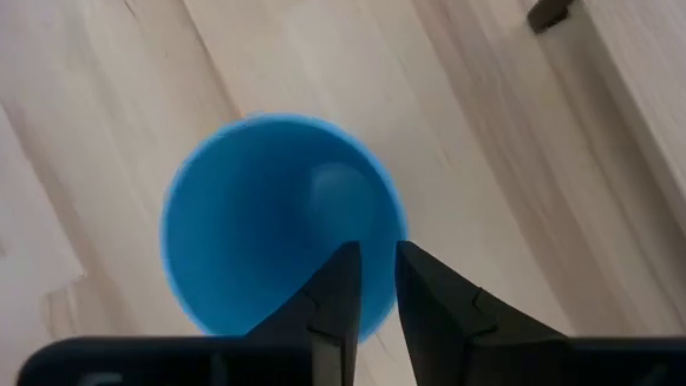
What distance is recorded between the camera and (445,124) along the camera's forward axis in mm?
206

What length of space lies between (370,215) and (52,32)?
8.84 inches

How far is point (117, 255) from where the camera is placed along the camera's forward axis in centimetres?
24.1

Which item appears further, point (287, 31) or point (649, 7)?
point (287, 31)

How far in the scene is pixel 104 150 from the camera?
0.776 feet

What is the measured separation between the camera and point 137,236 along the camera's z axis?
23.8 cm

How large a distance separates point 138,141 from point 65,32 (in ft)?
0.267

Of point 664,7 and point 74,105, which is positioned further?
point 74,105

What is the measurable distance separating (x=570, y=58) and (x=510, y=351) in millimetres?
196

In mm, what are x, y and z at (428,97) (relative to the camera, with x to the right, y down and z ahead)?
(46, -52, 206)

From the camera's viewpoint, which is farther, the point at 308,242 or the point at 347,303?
the point at 308,242

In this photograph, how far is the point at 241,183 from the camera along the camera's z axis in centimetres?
15.9

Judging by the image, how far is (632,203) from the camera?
7.69 inches

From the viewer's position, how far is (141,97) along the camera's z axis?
230 mm

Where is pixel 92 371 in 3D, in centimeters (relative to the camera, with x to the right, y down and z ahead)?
(-2.4, 1.7, 3.6)

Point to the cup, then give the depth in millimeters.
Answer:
(267, 211), 189 millimeters

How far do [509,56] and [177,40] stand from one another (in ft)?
0.611

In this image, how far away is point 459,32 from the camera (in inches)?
7.92
